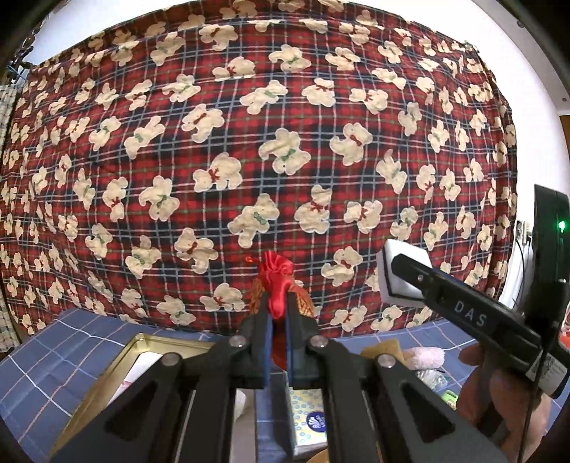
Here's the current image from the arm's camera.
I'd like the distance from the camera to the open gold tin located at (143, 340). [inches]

That's 10.9 in.

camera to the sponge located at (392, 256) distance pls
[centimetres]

I'd estimate 17.6 cm.

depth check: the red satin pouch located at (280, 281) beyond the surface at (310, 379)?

yes

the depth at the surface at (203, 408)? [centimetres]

4.5 cm or so.

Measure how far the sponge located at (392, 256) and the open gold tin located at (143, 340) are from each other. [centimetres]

That's roughly 36.6 cm.

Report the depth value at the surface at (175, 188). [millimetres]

303 mm or so.

